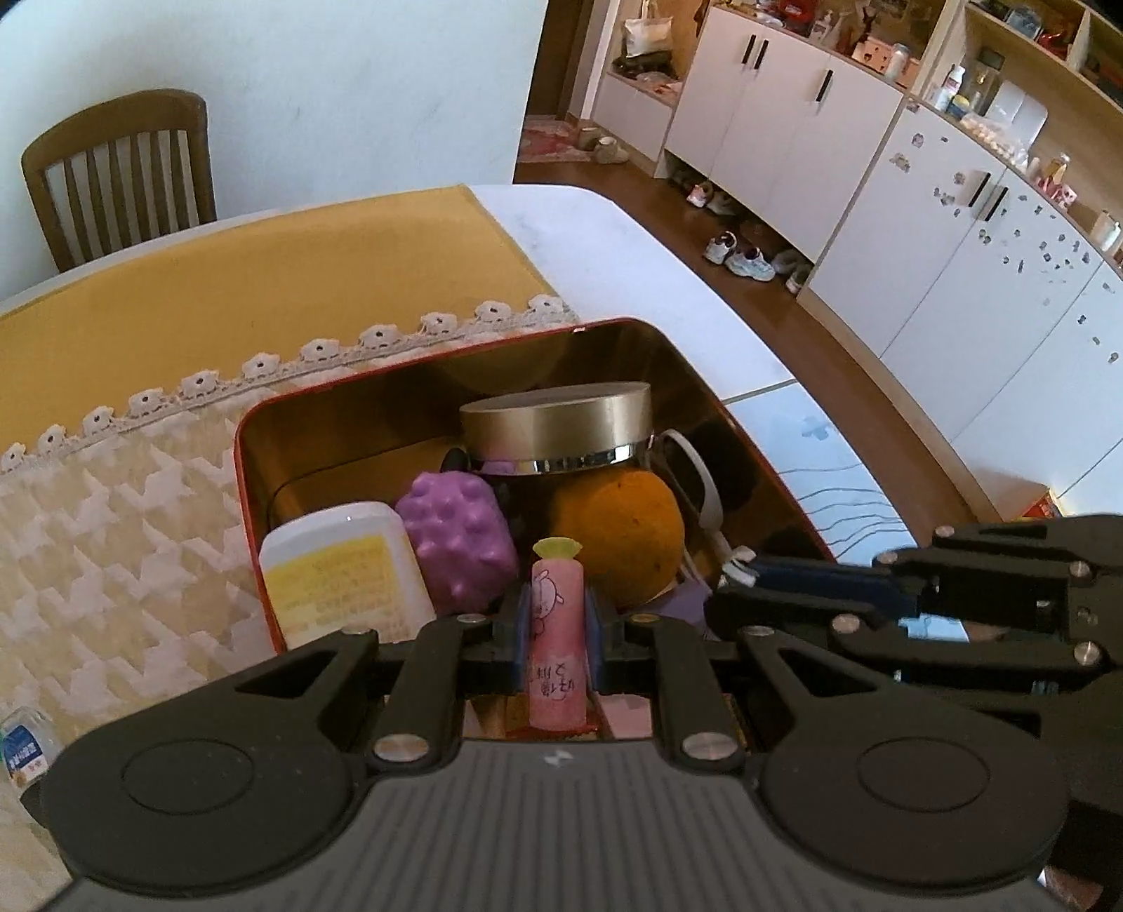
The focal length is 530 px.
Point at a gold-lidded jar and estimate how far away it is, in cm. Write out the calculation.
Position in the image: (557, 427)
Opposite edges: (464, 443), (651, 417)
Size in the image = √((651 − 464)² + (443 − 417)²) = 189 px
Real size ≈ 7.0 cm
Distance = focal length × real size ÷ size in the image = 530 × 7.0 ÷ 189 = 19.6 cm
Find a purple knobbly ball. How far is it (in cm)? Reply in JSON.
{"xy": [456, 536], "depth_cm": 16.4}
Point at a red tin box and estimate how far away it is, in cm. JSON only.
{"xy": [246, 449], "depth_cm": 16.0}
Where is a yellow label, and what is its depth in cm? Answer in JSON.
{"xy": [343, 568], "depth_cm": 12.5}
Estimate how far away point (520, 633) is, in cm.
11.5
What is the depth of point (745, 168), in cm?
181.4
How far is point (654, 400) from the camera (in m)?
0.243
